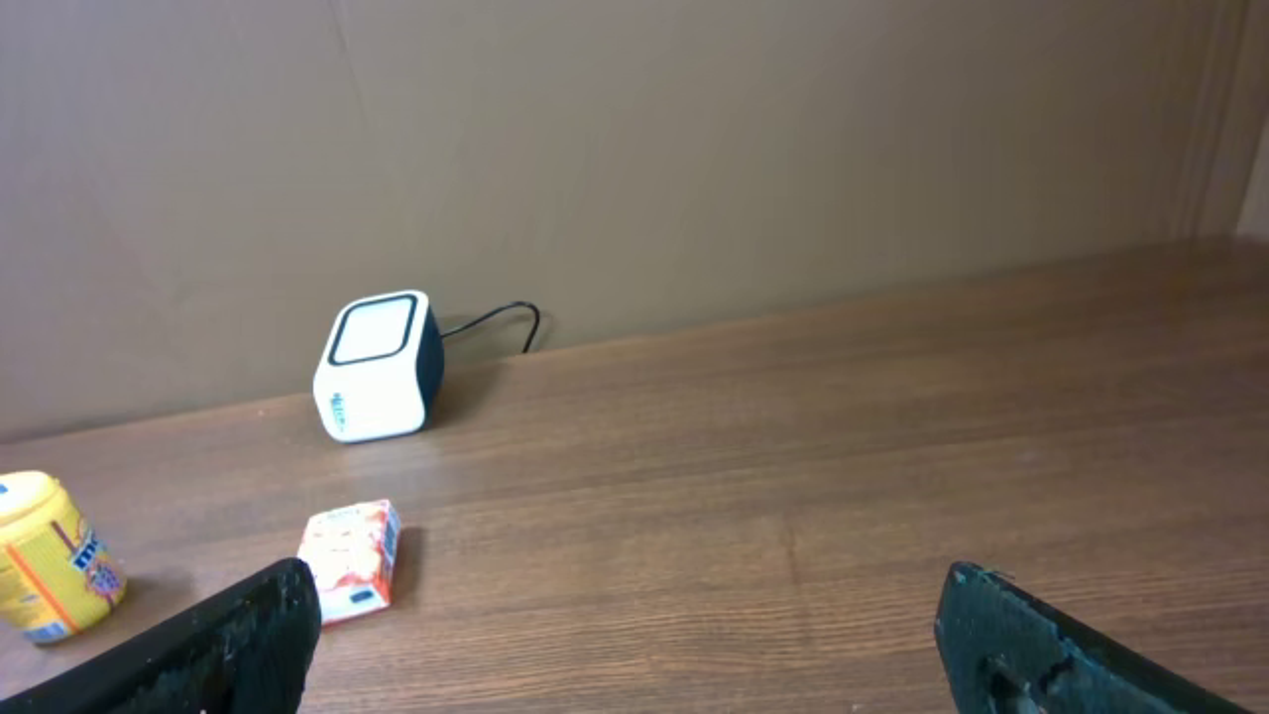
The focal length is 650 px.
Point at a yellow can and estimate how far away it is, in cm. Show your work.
Pixel: (44, 556)
Opposite edges: (63, 486), (63, 639)
Apparent size = 639 − 486 = 153 px
Actual size ≈ 9.1 cm
Distance = focal length × actual size / apparent size = 650 × 9.1 / 153 = 38.7 cm
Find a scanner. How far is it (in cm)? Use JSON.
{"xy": [379, 367], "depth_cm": 52.5}
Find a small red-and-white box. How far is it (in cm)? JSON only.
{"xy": [353, 556], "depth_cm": 36.0}
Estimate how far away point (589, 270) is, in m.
0.624
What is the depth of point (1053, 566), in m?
0.305
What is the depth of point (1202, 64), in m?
0.534
